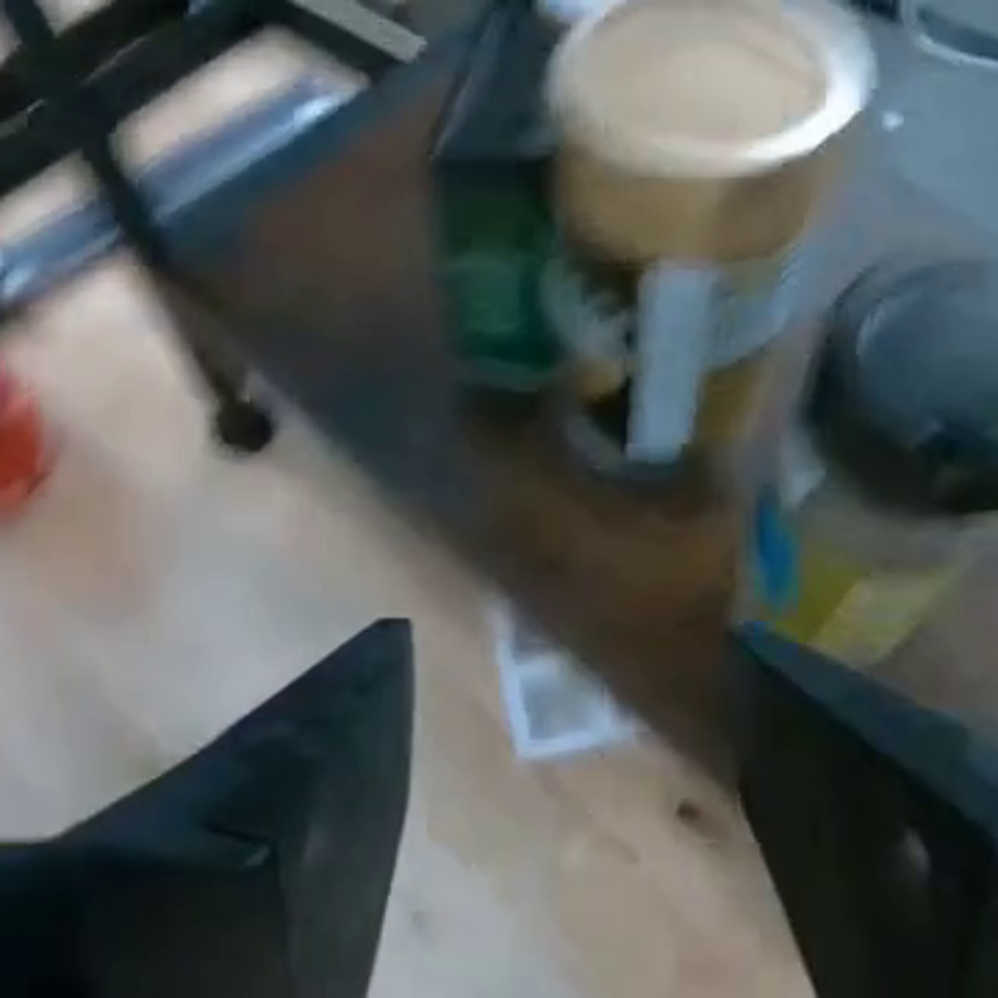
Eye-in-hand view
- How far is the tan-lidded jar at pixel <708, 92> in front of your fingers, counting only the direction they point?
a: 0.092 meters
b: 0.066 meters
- a
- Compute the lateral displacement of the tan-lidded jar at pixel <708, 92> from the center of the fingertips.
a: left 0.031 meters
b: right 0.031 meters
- b
